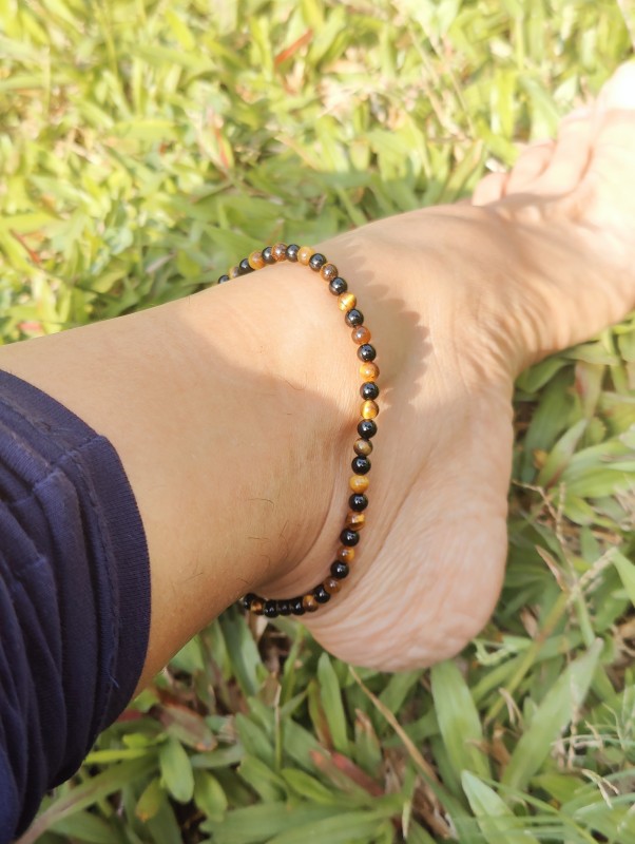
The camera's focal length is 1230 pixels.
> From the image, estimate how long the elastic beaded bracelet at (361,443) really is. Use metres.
Taking its longest dimension, the elastic beaded bracelet at (361,443) measures about 0.080 metres.
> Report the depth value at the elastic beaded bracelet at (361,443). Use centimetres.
In camera coordinates, the elastic beaded bracelet at (361,443) has a depth of 27.9 centimetres.
